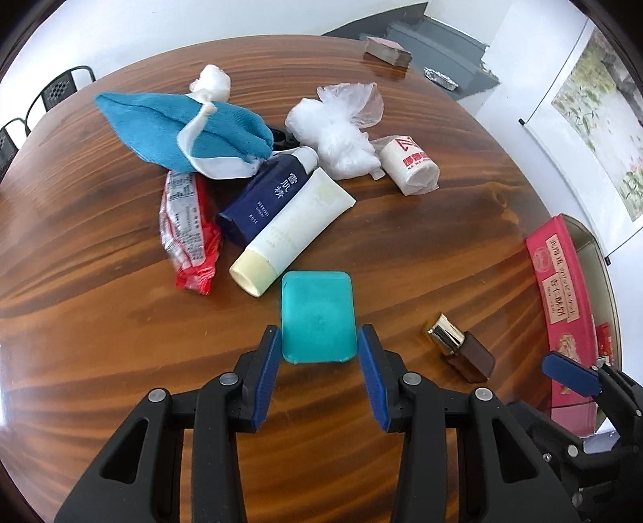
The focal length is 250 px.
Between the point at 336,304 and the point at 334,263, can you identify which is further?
the point at 334,263

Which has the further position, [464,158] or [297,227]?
[464,158]

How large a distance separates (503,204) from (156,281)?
0.353 metres

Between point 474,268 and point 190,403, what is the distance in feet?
0.697

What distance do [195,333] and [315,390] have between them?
0.248 ft

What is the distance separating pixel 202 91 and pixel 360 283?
0.522ft

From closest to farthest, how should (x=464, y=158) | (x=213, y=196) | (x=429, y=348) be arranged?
(x=429, y=348), (x=213, y=196), (x=464, y=158)

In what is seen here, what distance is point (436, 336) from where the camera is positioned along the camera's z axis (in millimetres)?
134

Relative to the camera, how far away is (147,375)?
0.361 feet

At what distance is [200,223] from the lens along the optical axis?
130 millimetres

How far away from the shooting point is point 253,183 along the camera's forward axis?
14.5cm

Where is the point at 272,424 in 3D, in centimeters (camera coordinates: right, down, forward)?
(-2.4, 8.4, 11.3)

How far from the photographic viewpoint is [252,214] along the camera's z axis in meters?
0.139

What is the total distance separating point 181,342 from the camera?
4.84 inches

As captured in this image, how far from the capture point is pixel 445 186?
0.215 metres

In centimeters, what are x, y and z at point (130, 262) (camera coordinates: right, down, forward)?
(-13.0, -0.4, 13.6)

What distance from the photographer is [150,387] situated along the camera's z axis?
4.24 inches
